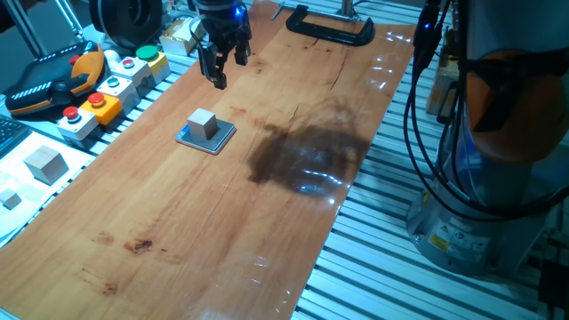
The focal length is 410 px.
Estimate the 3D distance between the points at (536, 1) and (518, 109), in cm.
11.8
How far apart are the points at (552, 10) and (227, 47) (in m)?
0.512
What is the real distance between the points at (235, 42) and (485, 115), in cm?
48.2
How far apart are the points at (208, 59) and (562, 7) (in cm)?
52.9
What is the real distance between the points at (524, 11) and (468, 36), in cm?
6.7
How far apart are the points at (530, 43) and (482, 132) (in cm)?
11.5
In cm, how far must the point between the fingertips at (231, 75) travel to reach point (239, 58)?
4.4
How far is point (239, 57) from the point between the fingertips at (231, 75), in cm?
4.5
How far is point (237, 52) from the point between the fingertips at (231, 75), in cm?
5.0
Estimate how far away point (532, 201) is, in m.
0.671
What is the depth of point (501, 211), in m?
0.656
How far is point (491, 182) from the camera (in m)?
0.656
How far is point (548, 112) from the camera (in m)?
0.472
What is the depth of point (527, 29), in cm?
45.1
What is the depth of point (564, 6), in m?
0.438
